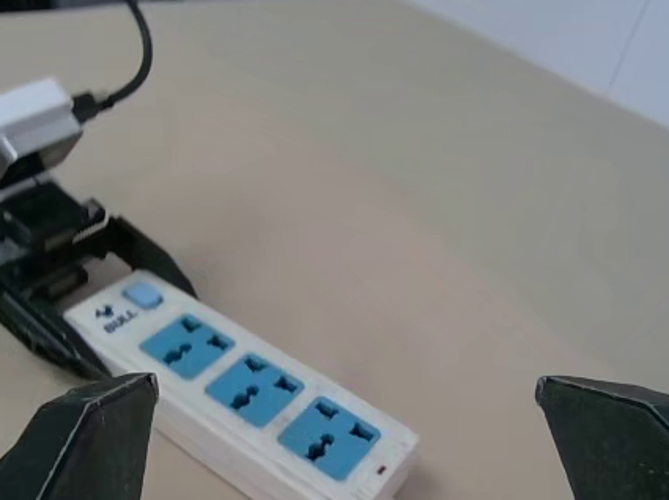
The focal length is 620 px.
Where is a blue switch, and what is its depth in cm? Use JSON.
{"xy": [144, 294], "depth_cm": 31.5}
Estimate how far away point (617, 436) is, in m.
0.081
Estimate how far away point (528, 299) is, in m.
0.408
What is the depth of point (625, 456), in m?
0.079
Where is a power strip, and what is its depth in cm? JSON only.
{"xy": [277, 428], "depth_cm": 26.4}
